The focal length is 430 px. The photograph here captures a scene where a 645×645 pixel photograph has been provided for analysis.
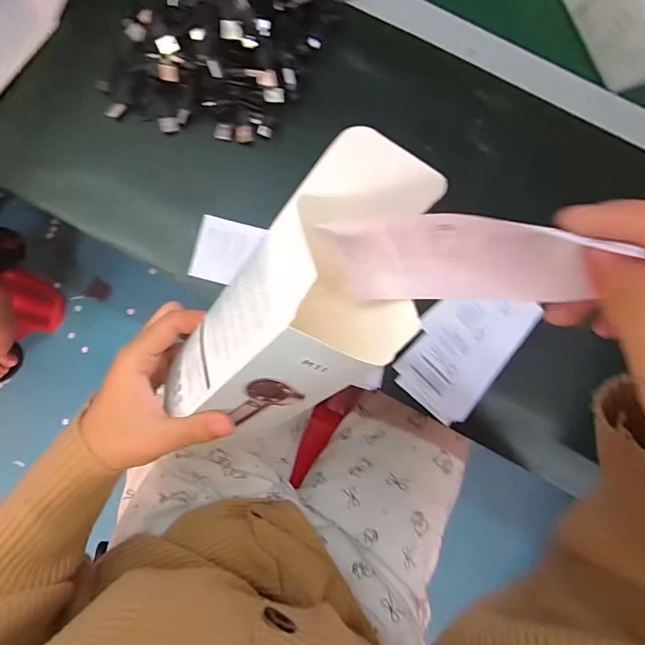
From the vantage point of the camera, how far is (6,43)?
34.3 cm

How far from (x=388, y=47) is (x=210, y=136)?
0.183 m

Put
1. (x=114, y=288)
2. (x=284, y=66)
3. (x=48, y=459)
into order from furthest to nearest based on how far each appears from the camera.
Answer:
(x=114, y=288) > (x=284, y=66) > (x=48, y=459)

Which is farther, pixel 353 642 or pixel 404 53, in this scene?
pixel 404 53

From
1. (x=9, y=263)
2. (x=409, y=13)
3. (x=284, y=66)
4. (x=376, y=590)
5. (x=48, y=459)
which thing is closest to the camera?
(x=48, y=459)

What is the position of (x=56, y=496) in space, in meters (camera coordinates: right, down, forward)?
(-0.175, 0.114, 0.270)

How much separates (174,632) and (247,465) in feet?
0.712

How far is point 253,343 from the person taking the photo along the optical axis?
0.717ft

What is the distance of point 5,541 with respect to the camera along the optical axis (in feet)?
0.879

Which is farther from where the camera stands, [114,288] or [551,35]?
[114,288]

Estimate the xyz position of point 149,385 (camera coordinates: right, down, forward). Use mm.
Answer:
(-114, 41, 273)

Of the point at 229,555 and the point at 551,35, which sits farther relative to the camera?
the point at 551,35

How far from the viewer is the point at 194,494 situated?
44.0cm

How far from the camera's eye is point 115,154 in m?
0.371

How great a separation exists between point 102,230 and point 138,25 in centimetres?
19.1

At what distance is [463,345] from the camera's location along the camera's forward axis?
38.0 cm

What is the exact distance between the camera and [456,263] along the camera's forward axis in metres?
0.194

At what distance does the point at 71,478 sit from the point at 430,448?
36.4 centimetres

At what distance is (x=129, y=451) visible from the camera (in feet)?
0.883

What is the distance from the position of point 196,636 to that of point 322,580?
168 mm

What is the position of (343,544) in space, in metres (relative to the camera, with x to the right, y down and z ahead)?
(0.018, 0.226, 0.452)

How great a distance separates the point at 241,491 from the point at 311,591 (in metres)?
0.112

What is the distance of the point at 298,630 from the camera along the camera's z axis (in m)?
0.276
